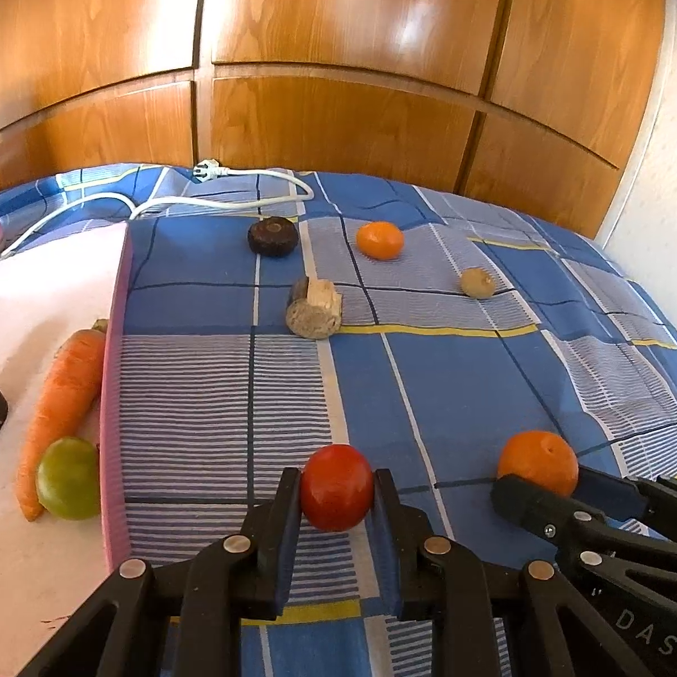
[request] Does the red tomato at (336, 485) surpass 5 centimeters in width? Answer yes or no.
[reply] No
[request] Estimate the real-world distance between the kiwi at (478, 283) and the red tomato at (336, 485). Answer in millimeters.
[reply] 209 millimeters
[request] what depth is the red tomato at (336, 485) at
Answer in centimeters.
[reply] 11 centimeters
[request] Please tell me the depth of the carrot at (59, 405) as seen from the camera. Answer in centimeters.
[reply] 11 centimeters
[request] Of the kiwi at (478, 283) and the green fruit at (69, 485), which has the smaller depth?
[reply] The green fruit
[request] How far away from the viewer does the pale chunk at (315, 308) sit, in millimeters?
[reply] 182 millimeters
